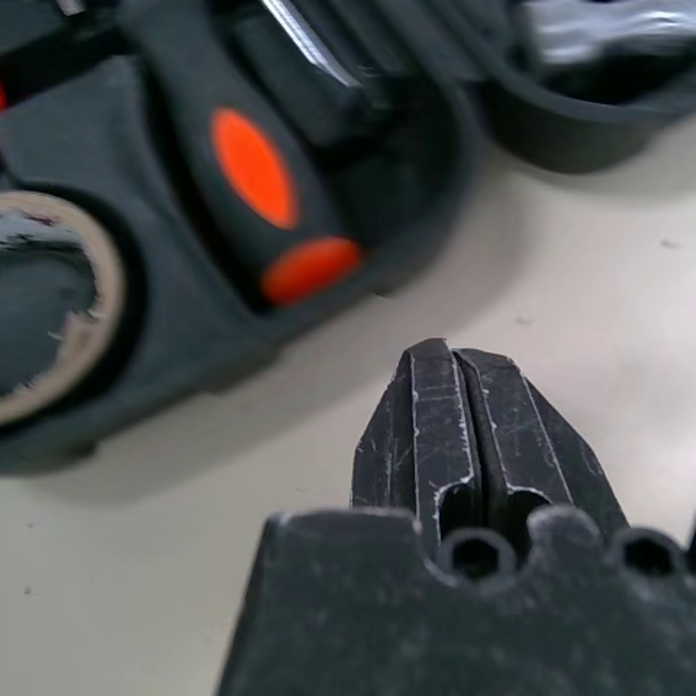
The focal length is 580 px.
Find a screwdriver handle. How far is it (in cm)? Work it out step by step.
Location: (258, 187)
Edge pixels: (189, 165), (277, 115)
Apparent span = √((277 − 189)² + (165 − 115)²) = 101 px
Actual span ≈ 2.4 cm
Depth = focal length × actual span / apparent span = 580 × 2.4 / 101 = 13.8 cm
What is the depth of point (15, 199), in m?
0.127
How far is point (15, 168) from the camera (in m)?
0.132
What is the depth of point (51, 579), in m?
0.126
